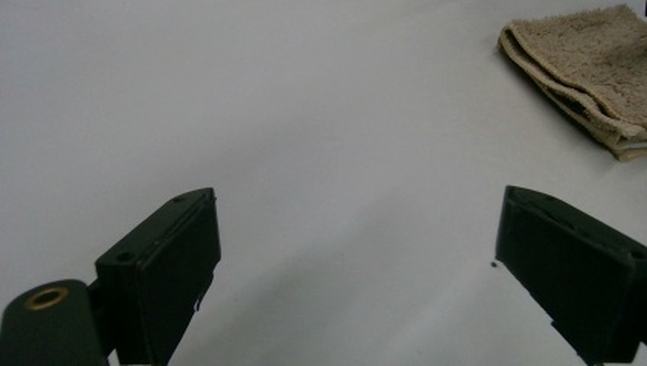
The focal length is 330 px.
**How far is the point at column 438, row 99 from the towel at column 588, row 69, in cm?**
about 10.8 centimetres

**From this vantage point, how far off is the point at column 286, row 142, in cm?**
about 18.0 centimetres

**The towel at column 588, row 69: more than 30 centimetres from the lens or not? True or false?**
false

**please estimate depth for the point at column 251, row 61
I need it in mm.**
about 219 millimetres

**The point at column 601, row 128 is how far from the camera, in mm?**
about 193 millimetres

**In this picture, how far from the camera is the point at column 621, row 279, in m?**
about 0.060 metres

